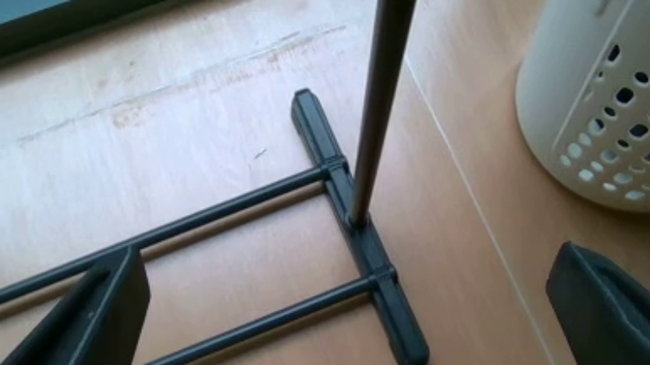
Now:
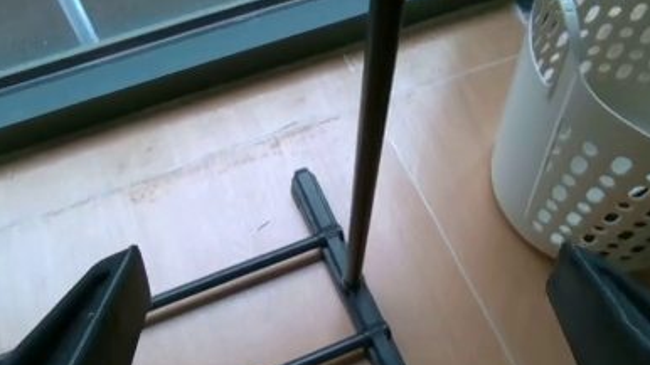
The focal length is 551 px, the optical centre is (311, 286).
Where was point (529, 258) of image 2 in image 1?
[552, 193]
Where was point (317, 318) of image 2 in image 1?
[318, 258]
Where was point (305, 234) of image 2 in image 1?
[306, 165]
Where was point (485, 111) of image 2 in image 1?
[513, 20]
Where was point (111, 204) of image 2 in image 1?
[92, 128]
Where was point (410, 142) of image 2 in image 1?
[425, 56]
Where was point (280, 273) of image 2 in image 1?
[278, 207]
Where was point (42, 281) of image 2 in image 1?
[20, 215]
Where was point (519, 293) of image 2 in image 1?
[538, 232]
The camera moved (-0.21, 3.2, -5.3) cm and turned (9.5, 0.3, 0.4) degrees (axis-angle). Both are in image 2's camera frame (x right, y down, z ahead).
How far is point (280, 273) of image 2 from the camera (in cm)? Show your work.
Match in image 1: (278, 207)
Lens distortion: small
Corrected for the turn = (278, 207) rotated by (-9.5, -0.3, -0.4) degrees = (275, 299)
Shift in y = 299 - 273 = 26 px
Pixels from centre = 299 - 286 = 13 px
Depth = (focal length * move down - pixels from centre * move ahead) / shift = (551 * 3.2 - 13 * (-5.3)) / 26 = (1763.2 - (-68.9)) / 26 = 1832.1 / 26 = 70.5 cm
